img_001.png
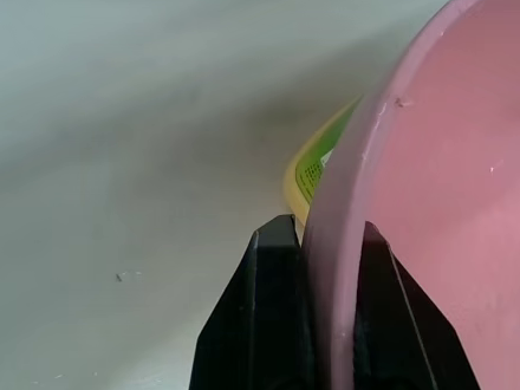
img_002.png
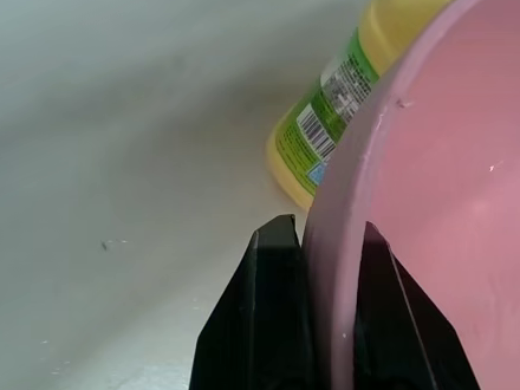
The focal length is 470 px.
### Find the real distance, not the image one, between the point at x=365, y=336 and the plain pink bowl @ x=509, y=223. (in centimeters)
Estimated: 9.8 centimeters.

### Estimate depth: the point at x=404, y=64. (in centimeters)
Roughly 6.8 centimeters from the viewpoint.

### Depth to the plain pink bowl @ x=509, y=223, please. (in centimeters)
13.6 centimeters or so.

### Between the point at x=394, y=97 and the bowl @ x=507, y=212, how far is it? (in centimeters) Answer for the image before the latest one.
Looks like 8.8 centimeters.

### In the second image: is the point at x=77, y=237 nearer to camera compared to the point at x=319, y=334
No

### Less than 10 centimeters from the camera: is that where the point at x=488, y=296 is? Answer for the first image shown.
No

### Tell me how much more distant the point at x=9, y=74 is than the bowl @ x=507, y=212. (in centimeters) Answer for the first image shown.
About 13.4 centimeters further away.

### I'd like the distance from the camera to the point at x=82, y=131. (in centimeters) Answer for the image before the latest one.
The camera is 26.6 centimeters from the point at x=82, y=131.

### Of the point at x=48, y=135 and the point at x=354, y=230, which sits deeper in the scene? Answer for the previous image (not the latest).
The point at x=48, y=135 is further.

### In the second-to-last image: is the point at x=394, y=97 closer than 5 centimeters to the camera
No

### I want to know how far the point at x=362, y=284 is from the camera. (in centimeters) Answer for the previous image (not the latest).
6.7 centimeters.

